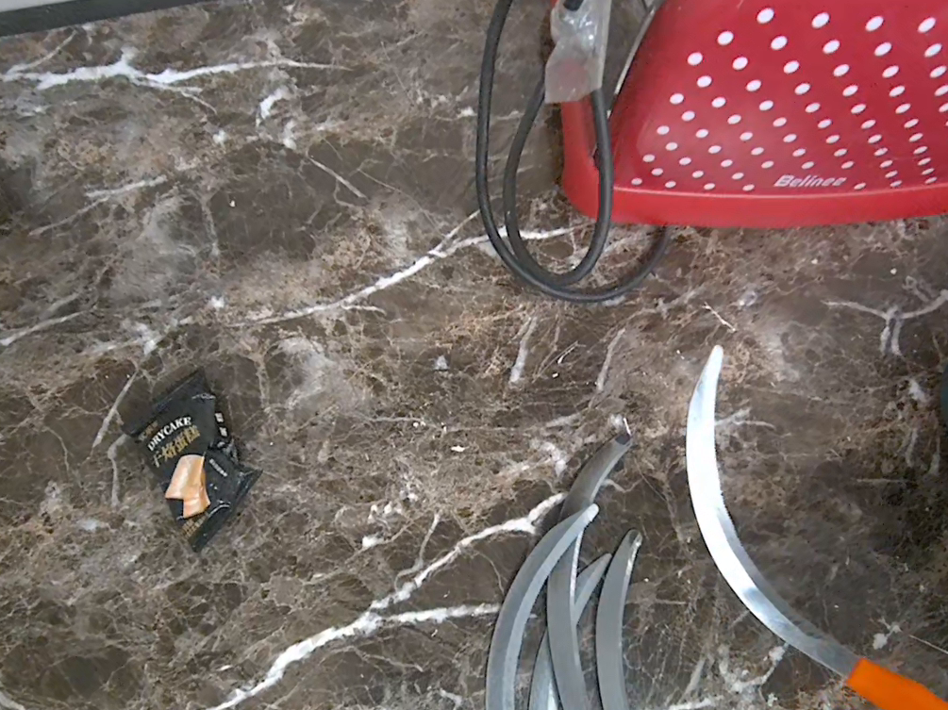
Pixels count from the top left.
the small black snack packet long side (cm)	7.5
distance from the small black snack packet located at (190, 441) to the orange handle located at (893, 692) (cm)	37.6
